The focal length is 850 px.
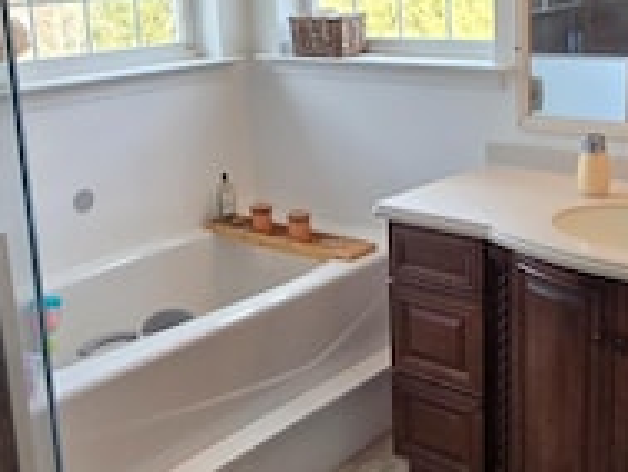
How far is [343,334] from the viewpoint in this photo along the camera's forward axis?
2560mm

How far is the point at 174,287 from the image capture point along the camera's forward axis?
310 centimetres

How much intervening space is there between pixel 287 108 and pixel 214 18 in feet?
1.41

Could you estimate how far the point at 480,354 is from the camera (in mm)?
2018

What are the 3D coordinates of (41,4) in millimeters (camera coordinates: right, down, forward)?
(-891, -765, 2733)

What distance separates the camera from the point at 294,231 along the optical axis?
3.04 meters

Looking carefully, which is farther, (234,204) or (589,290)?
(234,204)

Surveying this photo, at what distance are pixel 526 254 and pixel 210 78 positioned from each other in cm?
168

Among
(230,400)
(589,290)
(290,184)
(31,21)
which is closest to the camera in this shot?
(589,290)

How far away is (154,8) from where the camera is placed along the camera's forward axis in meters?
3.04

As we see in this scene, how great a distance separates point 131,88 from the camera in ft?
9.56

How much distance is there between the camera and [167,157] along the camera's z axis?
3077 millimetres

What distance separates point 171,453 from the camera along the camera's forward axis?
7.03 ft

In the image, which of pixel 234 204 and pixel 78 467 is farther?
pixel 234 204

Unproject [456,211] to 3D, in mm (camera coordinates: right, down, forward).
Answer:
(346, -67, 2024)

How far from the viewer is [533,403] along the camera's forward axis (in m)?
1.92

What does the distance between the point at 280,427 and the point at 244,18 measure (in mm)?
1591

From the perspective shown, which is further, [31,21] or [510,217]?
[31,21]

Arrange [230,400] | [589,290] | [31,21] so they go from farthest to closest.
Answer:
1. [31,21]
2. [230,400]
3. [589,290]

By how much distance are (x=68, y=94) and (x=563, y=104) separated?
1572 mm

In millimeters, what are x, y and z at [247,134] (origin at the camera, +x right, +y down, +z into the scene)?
(-255, -407, 3295)

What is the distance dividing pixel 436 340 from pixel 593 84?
2.78 ft

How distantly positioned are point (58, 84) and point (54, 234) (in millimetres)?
491
